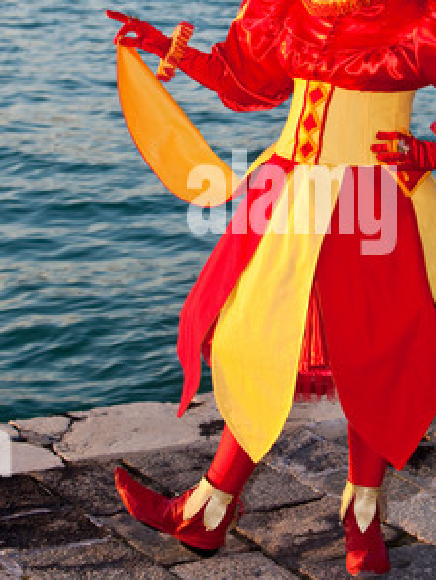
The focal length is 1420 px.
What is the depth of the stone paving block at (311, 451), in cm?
378.5
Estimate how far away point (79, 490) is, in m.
3.598
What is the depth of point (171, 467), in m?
3.742
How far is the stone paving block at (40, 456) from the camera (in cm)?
376.0
